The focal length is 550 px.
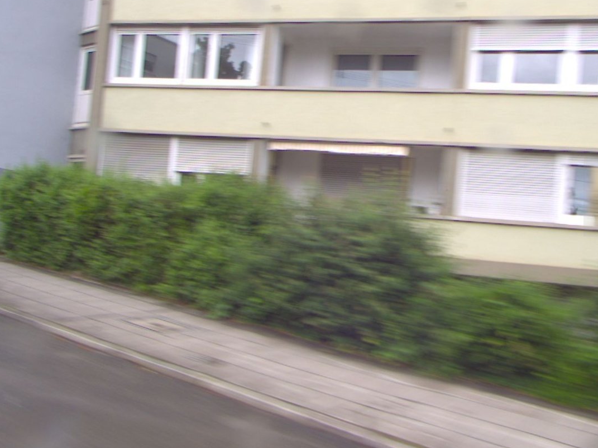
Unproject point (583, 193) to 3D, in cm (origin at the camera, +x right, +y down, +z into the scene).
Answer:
(625, -65, 1150)

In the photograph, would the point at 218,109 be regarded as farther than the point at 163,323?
Yes

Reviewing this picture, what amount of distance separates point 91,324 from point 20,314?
1017 mm

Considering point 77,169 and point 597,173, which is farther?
point 77,169

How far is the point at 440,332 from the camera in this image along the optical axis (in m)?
6.70

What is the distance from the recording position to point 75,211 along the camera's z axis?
11.5 m

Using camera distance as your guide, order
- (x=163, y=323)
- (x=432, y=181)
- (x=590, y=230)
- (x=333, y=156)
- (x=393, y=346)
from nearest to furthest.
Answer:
1. (x=393, y=346)
2. (x=163, y=323)
3. (x=590, y=230)
4. (x=432, y=181)
5. (x=333, y=156)

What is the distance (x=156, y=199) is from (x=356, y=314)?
487 centimetres

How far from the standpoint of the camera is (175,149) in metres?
14.6

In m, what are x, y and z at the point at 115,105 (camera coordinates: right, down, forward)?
(-4.70, -2.96, 15.20)

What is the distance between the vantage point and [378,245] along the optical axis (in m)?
7.18

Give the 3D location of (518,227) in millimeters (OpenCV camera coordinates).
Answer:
(4765, 67, 11502)

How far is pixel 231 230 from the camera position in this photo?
1091cm

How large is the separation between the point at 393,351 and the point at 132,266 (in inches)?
222

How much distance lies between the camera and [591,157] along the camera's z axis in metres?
11.2

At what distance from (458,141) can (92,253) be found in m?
7.98

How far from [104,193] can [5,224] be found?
2938 millimetres

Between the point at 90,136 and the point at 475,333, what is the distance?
12.2 m

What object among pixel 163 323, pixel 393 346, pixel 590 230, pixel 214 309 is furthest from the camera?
pixel 590 230

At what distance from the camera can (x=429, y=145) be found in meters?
12.3

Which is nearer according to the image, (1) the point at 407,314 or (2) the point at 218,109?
(1) the point at 407,314

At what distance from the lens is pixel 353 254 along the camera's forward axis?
7.34m

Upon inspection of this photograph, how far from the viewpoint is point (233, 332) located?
26.4 feet
